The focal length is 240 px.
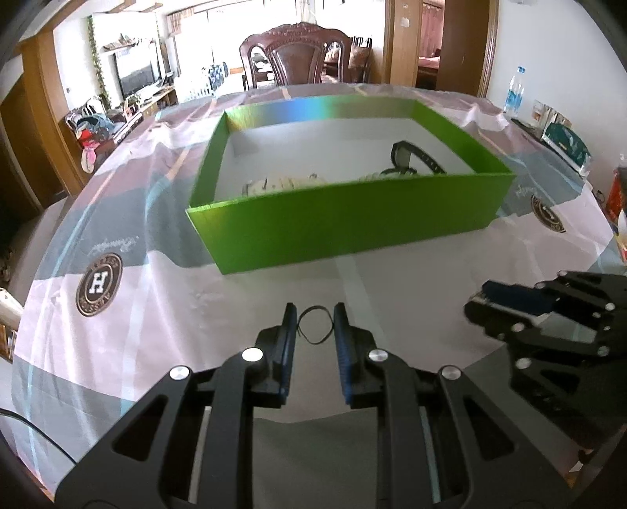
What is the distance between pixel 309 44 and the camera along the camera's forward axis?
27.64 inches

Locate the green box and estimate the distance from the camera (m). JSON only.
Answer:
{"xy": [352, 219], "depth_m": 0.165}

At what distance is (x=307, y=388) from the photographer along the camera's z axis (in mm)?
131

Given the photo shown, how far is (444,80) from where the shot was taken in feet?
7.419

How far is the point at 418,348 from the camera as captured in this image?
5.67 inches

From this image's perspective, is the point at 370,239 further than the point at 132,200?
No

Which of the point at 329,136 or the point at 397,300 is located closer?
the point at 397,300

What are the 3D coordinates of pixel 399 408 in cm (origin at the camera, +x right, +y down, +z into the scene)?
(2.3, 4.3, 5.2)

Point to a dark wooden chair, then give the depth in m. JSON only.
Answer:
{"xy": [297, 59], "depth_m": 0.746}

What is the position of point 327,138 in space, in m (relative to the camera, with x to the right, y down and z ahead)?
(0.019, -0.155, 0.314)

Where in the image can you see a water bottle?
(513, 90)

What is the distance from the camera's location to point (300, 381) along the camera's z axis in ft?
0.442

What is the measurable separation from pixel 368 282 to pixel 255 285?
0.286 ft

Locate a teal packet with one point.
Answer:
[564, 145]

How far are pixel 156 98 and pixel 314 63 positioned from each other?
12.598 feet

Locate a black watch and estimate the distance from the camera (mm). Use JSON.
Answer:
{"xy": [403, 156], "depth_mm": 261}

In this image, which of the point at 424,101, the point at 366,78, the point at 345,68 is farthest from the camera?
the point at 366,78

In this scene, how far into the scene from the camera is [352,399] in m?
0.065

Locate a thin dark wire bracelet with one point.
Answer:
(314, 325)

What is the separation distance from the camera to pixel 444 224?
0.192m

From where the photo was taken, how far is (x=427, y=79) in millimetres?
3077

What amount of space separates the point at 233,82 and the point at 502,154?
5017 millimetres

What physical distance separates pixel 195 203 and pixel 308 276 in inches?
3.92
